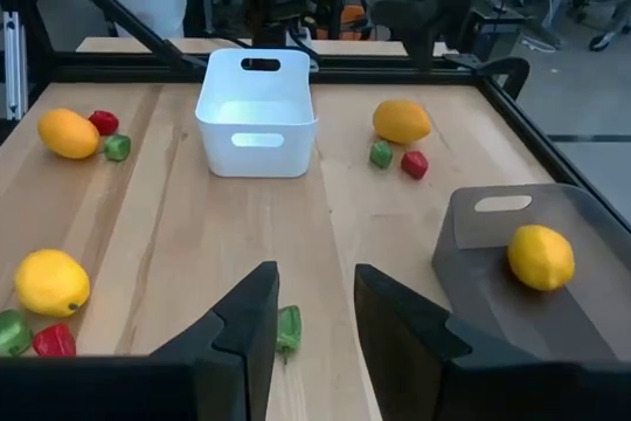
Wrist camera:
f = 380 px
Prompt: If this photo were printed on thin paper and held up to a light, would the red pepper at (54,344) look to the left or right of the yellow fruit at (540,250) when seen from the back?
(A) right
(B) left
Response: A

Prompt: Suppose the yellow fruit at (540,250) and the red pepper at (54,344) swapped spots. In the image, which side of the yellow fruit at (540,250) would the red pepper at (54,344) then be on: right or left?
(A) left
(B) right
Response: B

